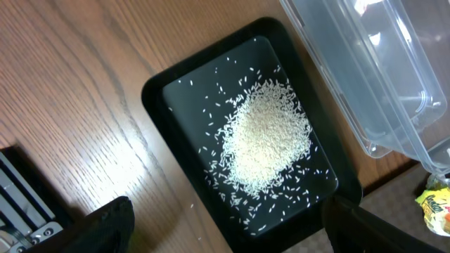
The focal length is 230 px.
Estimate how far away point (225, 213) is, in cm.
32.1
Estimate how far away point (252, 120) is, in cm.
30.9
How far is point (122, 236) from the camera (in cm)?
9.2
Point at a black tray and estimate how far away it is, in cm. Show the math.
Location: (258, 46)
Edges: (204, 49), (307, 236)
Size in pixels = √((307 − 204)² + (236 − 49)²) = 213 px
Physical size ≈ 29.0 cm
Distance from the camera = focal length × physical size ÷ size in pixels = 230 × 29.0 ÷ 213 = 31.3 cm
